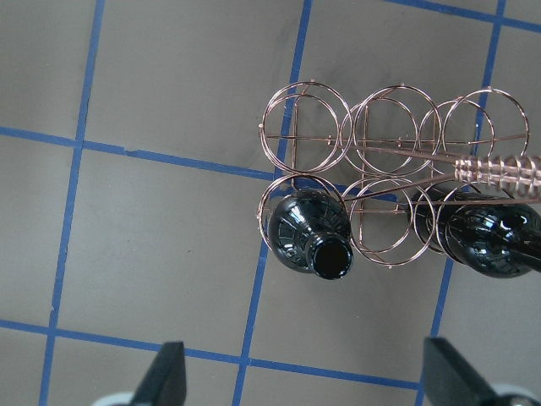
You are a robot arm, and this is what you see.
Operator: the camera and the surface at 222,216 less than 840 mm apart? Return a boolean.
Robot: True
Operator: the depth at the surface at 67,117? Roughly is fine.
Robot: About 467 mm
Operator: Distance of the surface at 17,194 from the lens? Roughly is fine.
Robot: About 472 mm
